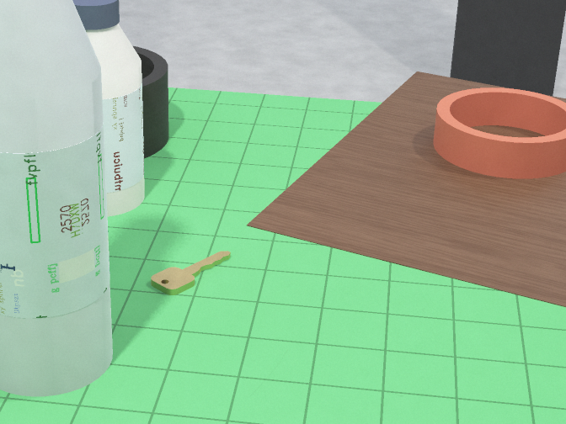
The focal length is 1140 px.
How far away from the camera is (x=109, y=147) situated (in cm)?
61.9

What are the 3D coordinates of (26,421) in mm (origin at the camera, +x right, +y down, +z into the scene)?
(-107, 88, 472)

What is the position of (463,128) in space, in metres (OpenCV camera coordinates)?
(0.112, -0.052, 0.706)

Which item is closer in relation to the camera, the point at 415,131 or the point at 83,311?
the point at 83,311

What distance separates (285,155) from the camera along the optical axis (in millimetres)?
720

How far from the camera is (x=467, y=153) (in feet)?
2.311

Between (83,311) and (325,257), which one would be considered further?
(325,257)

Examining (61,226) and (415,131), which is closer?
(61,226)

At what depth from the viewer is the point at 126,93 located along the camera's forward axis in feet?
2.009

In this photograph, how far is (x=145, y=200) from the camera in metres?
0.657

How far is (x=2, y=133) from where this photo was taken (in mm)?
431

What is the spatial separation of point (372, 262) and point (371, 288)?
2.7cm

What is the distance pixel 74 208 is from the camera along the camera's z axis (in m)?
0.455

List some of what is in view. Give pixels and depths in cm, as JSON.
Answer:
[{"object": "key", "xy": [185, 276], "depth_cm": 57.5}]

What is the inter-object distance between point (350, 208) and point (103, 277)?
209mm

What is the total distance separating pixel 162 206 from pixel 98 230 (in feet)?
0.591

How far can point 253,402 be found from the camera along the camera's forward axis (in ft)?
1.606

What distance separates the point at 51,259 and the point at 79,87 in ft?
0.239
